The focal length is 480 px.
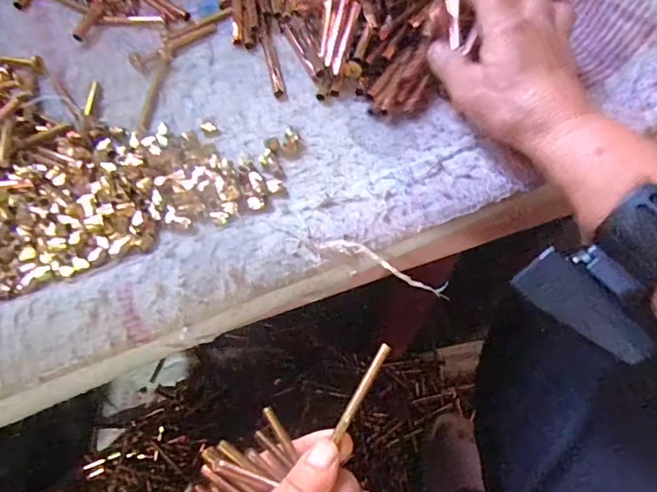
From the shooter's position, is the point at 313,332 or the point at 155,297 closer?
the point at 155,297

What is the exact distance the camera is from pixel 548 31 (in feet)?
0.95

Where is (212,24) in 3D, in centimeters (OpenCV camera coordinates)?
(-9.0, -17.1, 37.0)

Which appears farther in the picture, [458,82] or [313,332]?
[313,332]

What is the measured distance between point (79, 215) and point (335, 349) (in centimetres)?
49.8

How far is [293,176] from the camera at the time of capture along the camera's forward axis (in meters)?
0.30

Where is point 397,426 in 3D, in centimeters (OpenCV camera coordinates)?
(9.0, 23.7, 64.2)

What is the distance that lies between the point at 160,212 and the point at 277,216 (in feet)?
0.22

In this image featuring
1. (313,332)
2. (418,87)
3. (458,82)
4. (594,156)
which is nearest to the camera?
(594,156)

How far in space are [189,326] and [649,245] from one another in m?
0.22

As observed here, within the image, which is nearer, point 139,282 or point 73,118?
point 139,282

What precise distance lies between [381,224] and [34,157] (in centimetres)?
21.1

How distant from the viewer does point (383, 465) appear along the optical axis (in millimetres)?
600

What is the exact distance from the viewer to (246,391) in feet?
2.27

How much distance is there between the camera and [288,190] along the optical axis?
29.1 cm

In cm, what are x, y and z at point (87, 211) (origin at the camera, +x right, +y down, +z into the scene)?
(-13.5, -2.0, 26.5)

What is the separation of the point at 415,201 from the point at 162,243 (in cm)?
14.8

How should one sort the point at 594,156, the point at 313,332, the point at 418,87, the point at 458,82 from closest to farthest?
the point at 594,156 → the point at 458,82 → the point at 418,87 → the point at 313,332

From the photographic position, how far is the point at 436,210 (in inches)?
11.30

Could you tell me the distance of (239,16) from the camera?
1.216 feet

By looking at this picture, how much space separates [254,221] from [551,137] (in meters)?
0.17

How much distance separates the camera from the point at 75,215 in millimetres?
262

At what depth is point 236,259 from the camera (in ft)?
0.85
